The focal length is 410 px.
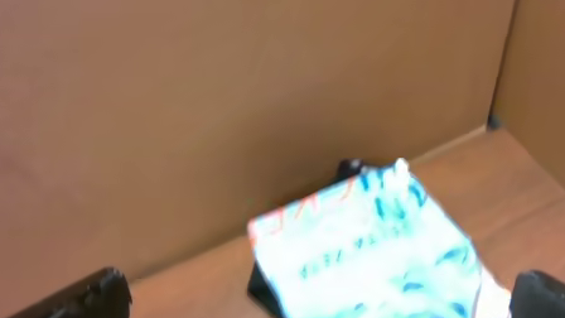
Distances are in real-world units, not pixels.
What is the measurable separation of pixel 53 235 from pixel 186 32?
1.111ft

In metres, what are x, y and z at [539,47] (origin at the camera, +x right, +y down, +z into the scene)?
(0.362, -0.157, 0.537)

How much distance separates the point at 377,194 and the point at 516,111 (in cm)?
33.3

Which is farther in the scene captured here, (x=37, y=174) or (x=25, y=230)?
(x=25, y=230)

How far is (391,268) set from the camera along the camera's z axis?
1.467 ft

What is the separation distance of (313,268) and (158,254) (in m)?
0.305

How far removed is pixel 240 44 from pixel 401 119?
0.316 meters

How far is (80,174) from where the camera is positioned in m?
0.504

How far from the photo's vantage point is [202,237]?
692mm

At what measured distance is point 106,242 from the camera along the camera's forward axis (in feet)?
2.018

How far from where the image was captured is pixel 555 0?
47.9cm

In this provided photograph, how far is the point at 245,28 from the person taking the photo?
433 mm

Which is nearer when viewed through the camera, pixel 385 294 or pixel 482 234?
pixel 385 294

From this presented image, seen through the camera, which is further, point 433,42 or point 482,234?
point 482,234

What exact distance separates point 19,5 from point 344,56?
33.5cm

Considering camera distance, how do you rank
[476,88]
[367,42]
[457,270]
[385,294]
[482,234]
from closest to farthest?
[385,294]
[457,270]
[367,42]
[482,234]
[476,88]

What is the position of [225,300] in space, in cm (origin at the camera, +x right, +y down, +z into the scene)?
(-8.6, 21.8, 64.9)

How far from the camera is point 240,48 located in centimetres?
45.0

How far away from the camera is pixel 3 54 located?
372 mm

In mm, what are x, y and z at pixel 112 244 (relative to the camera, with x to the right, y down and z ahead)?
(-245, 123, 623)

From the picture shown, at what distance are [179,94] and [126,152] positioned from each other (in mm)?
102

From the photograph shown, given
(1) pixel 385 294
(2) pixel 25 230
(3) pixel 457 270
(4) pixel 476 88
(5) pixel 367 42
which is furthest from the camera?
(4) pixel 476 88

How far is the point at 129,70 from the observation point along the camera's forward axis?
16.69 inches
